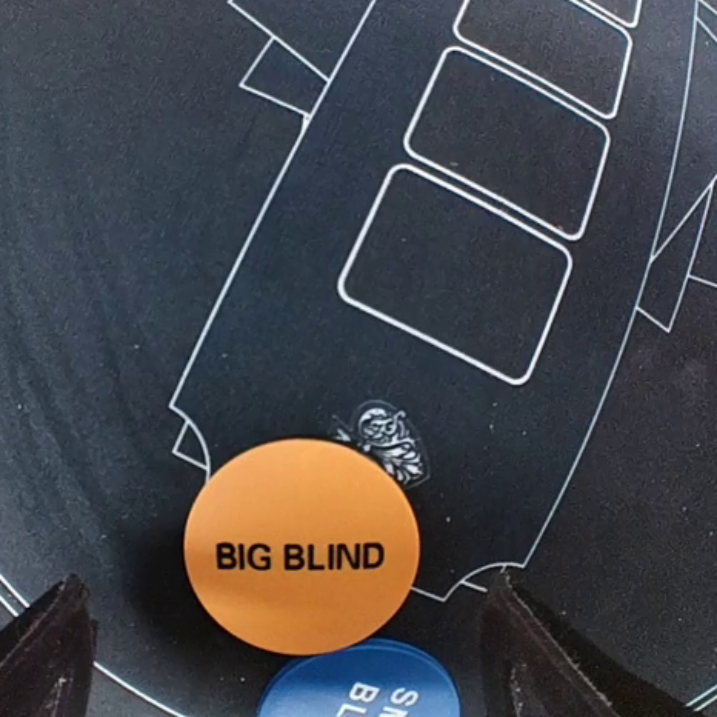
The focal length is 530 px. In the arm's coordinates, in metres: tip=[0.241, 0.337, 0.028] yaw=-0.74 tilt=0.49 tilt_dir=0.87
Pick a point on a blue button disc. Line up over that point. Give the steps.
Blue button disc: at (379, 677)
Where the gripper would land: (287, 601)
Error right in the image ≈ 0.020 m
Error up in the image ≈ -0.021 m
Image right, in the arm's axes = (cos(yaw), sin(yaw)) = (cos(-0.74), sin(-0.74)) = (0.738, -0.674)
Image up, in the arm's axes = (-sin(yaw), cos(yaw)) = (0.674, 0.738)
Move = error right × image right + error up × image up = 0.020 × (0.738, -0.674) + (-0.021) × (0.674, 0.738) = (0.001, -0.029) m
Goal = tip + move = (0.241, 0.337) + (0.001, -0.029) = (0.242, 0.308) m
Distance to move = √(0.001² + (-0.029)²) = 0.029 m
Already lined up (within 0.02 m)? 0.029 ≥ 0.02, so no
